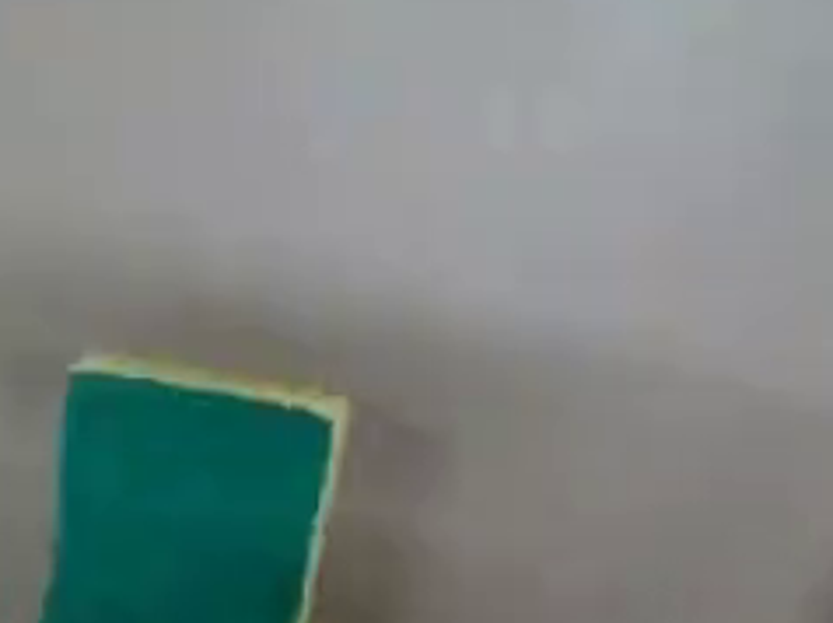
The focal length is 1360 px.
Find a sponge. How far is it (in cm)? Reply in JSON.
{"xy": [197, 477], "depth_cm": 34.1}
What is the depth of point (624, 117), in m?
0.35
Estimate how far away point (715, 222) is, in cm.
35.5
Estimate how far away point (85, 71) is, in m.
0.35
